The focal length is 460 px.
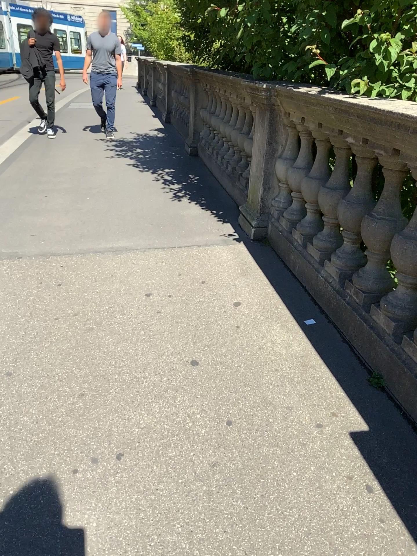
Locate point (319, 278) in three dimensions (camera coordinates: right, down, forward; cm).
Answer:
(60, 0, 251)

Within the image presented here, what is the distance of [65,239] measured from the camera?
3418 mm

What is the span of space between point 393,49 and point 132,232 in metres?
2.13

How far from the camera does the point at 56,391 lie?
1.87m

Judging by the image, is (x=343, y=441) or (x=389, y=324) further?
(x=389, y=324)

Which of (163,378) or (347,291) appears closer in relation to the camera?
(163,378)

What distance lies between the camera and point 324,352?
2.15 m

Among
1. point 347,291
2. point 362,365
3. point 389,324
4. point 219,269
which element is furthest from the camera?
point 219,269

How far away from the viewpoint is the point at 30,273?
112 inches

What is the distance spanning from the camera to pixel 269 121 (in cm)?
325

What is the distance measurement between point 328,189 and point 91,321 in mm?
1440

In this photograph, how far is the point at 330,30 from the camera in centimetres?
272

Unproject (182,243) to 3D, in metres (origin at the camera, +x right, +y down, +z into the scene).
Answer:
(-0.19, -0.25, 3.33)

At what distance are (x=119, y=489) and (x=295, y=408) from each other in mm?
729

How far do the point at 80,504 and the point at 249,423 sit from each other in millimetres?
648

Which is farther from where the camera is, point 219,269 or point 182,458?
point 219,269

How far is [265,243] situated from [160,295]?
3.32ft

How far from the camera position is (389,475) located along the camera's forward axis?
1.52 m

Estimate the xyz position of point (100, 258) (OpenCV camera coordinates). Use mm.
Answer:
(-723, -129, 3089)

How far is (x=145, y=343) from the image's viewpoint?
7.23 feet

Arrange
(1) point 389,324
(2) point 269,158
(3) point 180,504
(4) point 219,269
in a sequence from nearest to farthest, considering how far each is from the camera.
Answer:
(3) point 180,504 → (1) point 389,324 → (4) point 219,269 → (2) point 269,158

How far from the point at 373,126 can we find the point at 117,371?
4.83ft

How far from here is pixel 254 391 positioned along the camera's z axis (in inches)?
75.0
